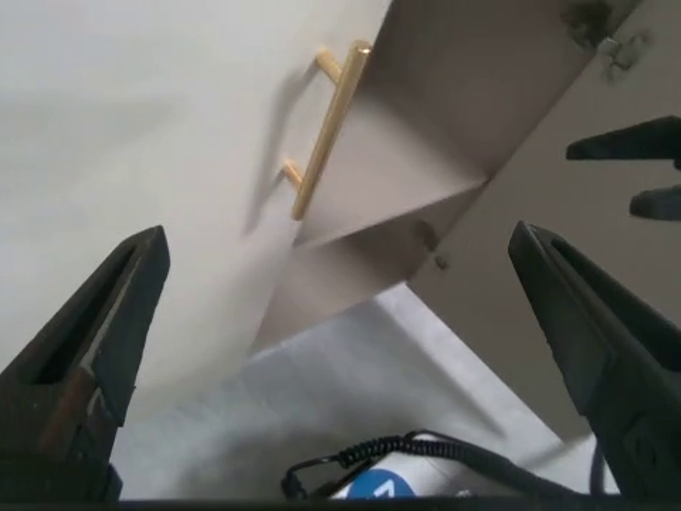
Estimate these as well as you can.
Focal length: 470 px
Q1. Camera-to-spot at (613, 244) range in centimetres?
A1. The camera is 63.1 centimetres from the spot at (613, 244).

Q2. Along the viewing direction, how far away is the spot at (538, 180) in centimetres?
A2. Around 67.1 centimetres.

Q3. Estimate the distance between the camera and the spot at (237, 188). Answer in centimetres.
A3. It's 31.7 centimetres away.

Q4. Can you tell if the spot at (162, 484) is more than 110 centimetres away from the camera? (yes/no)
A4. no

